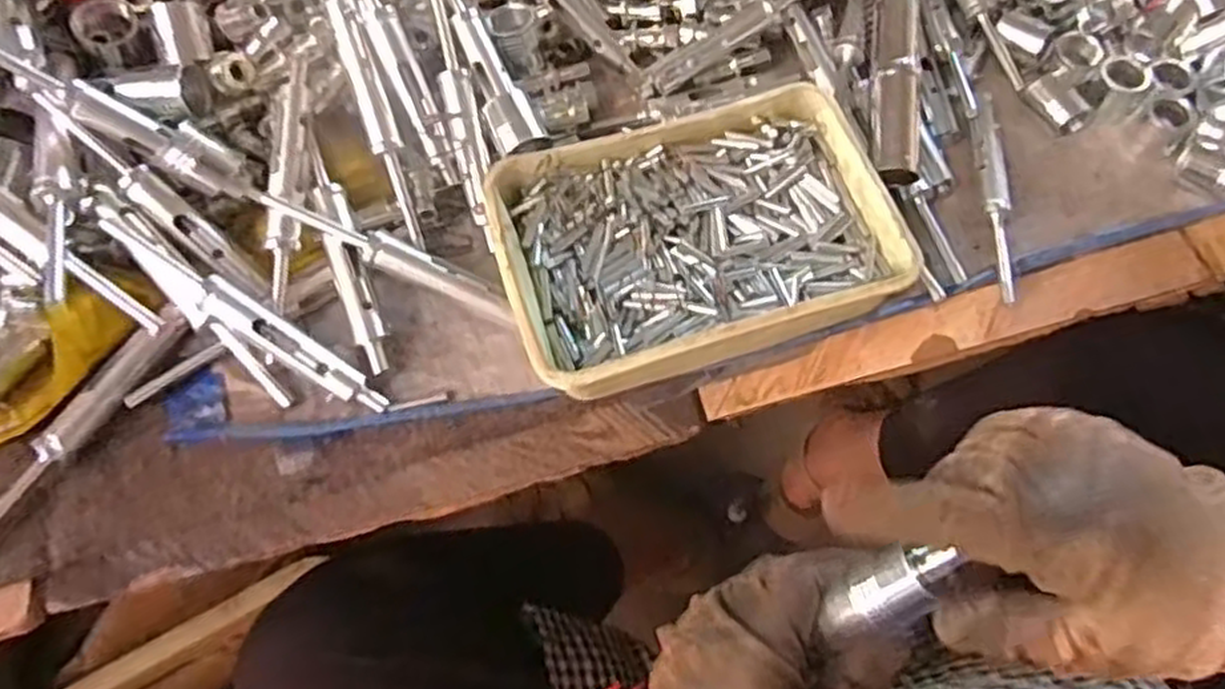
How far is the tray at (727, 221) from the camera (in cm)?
44.1
